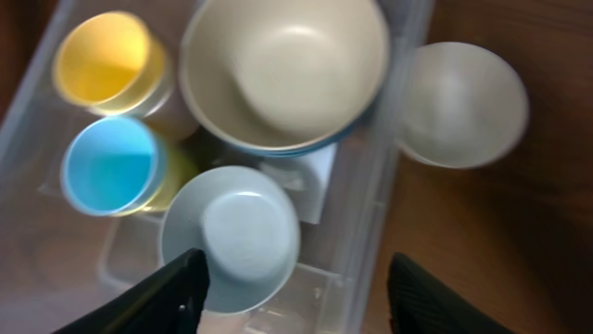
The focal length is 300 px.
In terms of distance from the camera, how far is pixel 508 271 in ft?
0.898

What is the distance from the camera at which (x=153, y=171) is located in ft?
0.748

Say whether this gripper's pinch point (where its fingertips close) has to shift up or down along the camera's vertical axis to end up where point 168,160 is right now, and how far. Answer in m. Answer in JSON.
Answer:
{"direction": "up", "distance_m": 0.040}

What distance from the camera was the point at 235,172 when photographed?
25.7cm

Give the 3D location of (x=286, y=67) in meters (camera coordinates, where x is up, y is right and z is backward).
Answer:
(0.103, -0.007, -0.314)

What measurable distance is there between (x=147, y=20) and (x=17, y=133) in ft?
0.773

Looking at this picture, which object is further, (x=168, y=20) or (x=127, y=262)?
(x=168, y=20)

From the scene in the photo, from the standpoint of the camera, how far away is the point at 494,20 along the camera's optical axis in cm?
32.7

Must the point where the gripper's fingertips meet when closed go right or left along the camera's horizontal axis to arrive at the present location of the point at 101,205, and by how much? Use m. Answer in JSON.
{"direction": "left", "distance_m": 0.149}

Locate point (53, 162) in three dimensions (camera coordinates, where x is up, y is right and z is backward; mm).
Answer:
(4, -295, -365)

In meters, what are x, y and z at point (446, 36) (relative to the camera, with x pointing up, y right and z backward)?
(0.143, 0.169, -0.331)

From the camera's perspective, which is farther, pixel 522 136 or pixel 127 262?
pixel 127 262

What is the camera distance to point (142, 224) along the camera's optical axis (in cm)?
33.2

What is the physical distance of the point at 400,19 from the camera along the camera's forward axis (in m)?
0.344

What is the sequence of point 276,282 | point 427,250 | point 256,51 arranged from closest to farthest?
point 276,282 < point 427,250 < point 256,51

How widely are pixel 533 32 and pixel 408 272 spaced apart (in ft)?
1.203

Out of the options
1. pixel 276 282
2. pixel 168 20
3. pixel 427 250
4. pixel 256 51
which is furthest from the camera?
pixel 168 20

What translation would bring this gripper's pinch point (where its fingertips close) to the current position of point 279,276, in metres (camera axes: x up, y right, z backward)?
(-0.057, -0.012, -0.155)

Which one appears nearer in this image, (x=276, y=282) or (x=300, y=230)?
(x=276, y=282)

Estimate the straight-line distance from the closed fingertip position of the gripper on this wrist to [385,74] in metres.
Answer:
0.175

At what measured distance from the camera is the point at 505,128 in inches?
10.71

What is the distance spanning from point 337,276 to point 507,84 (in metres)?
0.244

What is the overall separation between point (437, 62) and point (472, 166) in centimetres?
11.2

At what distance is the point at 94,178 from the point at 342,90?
0.767ft

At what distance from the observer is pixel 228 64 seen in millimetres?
304

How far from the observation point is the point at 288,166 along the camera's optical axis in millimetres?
320

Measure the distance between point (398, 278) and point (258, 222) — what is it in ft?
0.677
